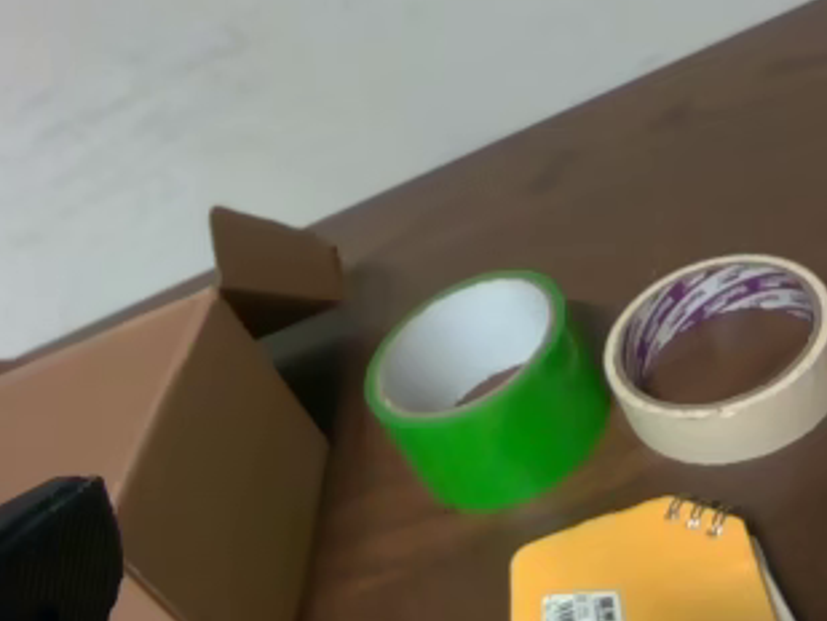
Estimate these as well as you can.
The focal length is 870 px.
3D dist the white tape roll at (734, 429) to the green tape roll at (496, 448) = 0.09 meters.
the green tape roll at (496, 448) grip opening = 0.08 meters.
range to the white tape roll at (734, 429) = 0.30 meters.
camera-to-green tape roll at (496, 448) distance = 0.32 meters.
